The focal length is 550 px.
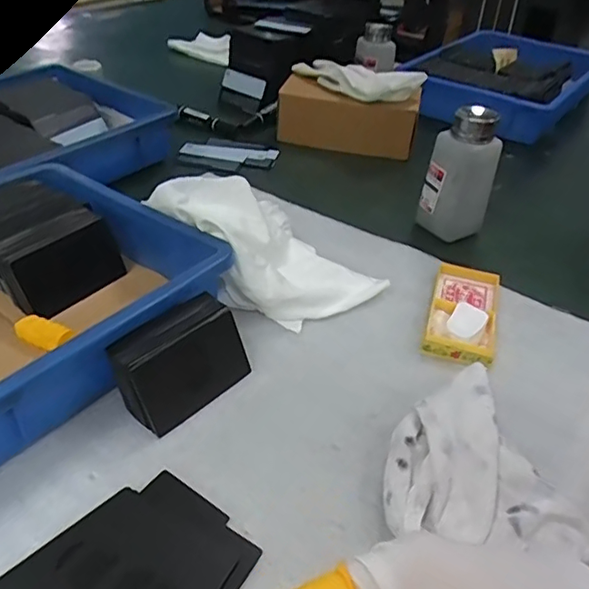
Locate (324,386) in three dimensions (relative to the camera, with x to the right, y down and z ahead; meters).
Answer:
(0.022, 0.068, 0.406)

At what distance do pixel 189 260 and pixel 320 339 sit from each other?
12.2 centimetres

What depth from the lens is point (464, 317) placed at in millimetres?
447

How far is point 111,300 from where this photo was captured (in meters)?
0.450

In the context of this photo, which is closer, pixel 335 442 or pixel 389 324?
pixel 335 442

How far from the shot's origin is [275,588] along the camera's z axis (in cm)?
29.2

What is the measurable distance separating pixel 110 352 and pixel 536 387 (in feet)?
0.994

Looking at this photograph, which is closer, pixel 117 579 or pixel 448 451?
pixel 117 579

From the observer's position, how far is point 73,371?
33.8 cm

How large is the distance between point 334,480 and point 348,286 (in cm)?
18.3

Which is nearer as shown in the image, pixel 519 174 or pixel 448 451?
pixel 448 451

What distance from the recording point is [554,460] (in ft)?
1.193

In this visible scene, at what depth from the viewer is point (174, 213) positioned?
44.3cm

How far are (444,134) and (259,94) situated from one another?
344mm

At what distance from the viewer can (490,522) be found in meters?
0.319

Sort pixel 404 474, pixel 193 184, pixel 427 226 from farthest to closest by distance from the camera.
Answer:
1. pixel 427 226
2. pixel 193 184
3. pixel 404 474

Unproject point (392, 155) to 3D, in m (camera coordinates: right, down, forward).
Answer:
(0.126, -0.179, 0.716)

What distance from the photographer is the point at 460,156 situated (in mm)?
516

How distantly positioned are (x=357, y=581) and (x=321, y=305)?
0.284 meters

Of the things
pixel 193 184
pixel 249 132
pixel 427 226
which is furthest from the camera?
pixel 249 132

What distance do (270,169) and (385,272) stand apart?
0.230m

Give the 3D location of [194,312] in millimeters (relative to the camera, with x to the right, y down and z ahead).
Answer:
(-70, 12, 384)

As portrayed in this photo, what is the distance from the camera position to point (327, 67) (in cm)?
71.6
